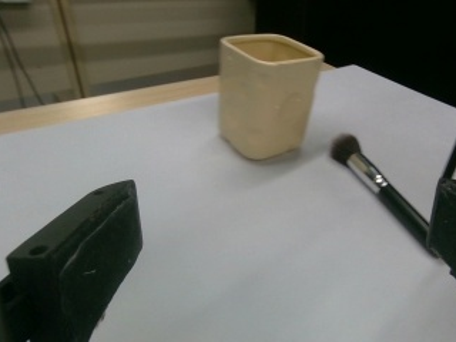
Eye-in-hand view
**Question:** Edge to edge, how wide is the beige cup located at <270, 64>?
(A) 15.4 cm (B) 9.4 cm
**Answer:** B

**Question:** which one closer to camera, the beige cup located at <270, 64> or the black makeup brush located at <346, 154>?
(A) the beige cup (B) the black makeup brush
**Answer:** A

